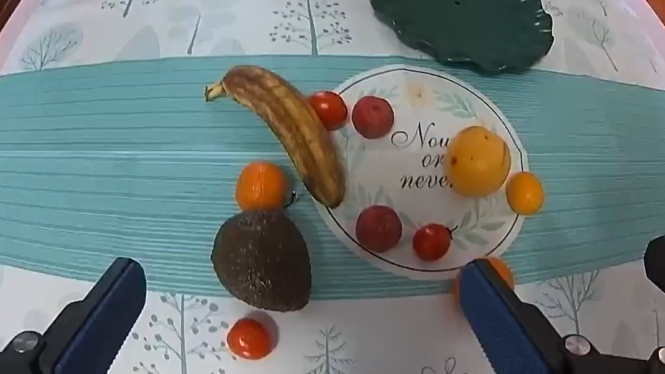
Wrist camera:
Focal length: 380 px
(1) If this image were rotated a full 360 degrees, on which side of the big yellow fruit @ <479, 162> would the dark avocado be, right or left?
Solution: left
(2) If a crop mistakenly cut the big yellow fruit @ <479, 162> out of the photo, which half was removed, right or left?
Solution: right
(3) With x increasing rightward, is the step dx from the dark green scalloped plate @ <448, 3> to the image centre positive?
Solution: no
(4) Turn the image a quarter turn anticlockwise: which of the dark avocado or the big yellow fruit @ <479, 162> is then nearer the right-hand edge?
Solution: the dark avocado
(5) In top-left-origin pixel coordinates, is the y of the dark avocado minus the y of the big yellow fruit @ <479, 162> positive or negative?
Solution: positive
